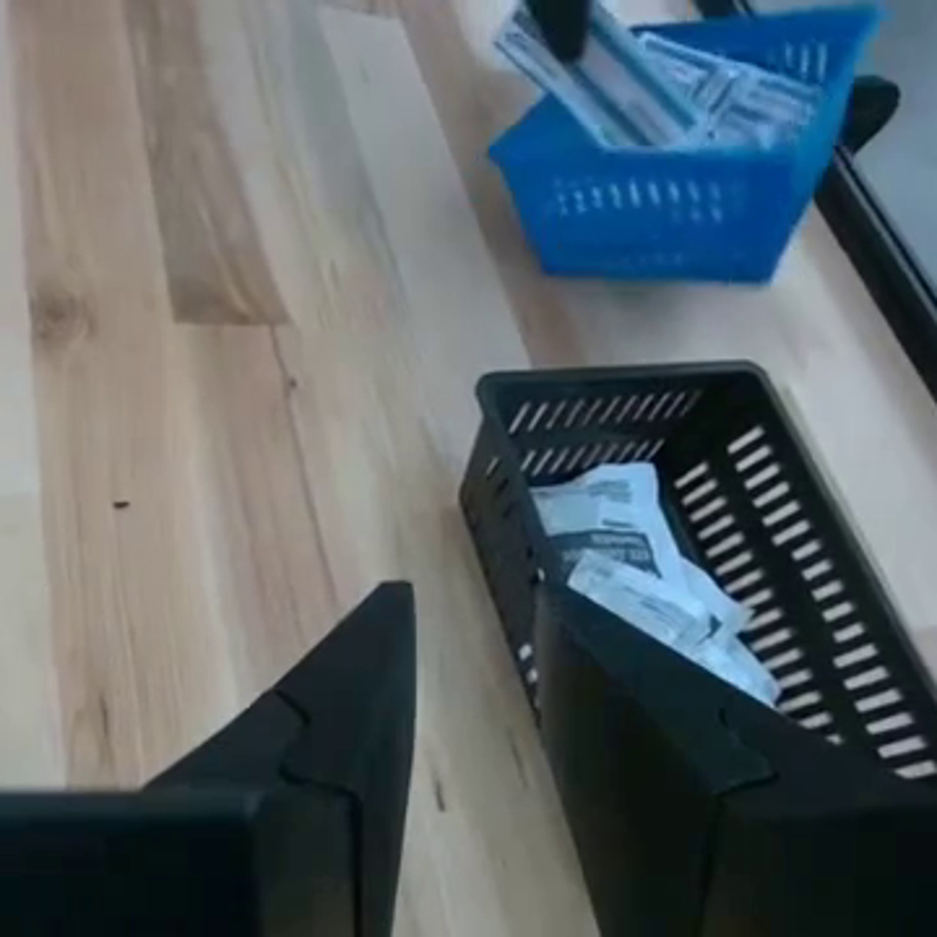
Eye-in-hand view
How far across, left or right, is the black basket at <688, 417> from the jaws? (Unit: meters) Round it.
From here, 0.09 m right.
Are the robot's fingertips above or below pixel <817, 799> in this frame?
The robot's fingertips appear above pixel <817, 799> in the frame.
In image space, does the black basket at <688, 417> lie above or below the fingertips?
In the frame, the black basket at <688, 417> is above the fingertips.
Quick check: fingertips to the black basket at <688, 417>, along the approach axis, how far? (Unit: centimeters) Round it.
Around 18 cm to go.
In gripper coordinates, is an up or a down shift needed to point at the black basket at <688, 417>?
Move down.
